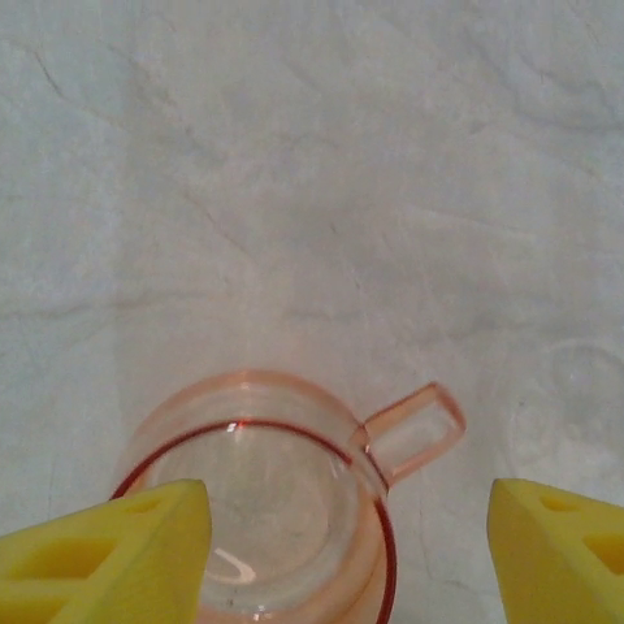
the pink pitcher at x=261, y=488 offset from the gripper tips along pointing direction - 8.7 cm
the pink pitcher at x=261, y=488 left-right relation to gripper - left
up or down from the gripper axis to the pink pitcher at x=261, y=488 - down
